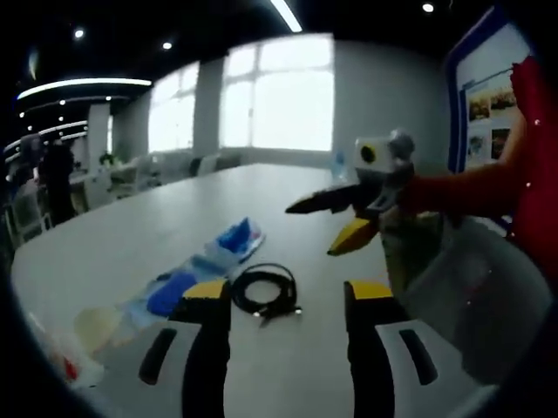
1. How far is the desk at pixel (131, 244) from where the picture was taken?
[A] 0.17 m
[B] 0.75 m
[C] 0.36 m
C
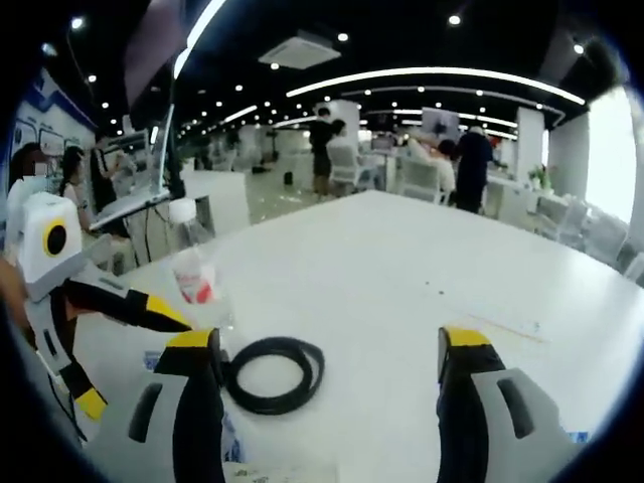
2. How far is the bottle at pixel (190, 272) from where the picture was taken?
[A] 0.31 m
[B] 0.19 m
B
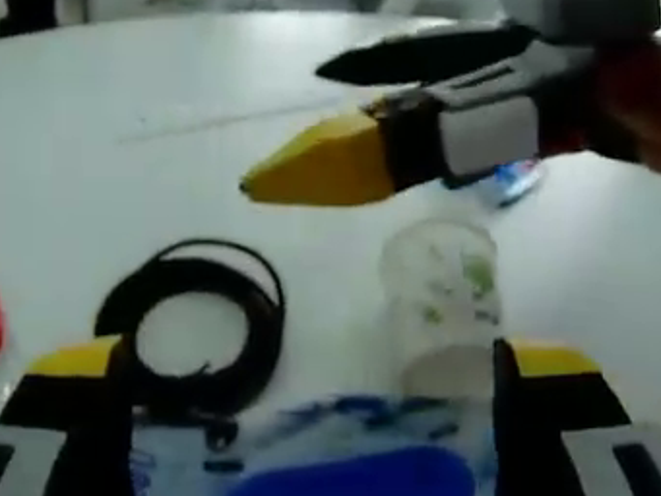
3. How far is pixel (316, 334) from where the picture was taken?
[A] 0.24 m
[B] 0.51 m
A
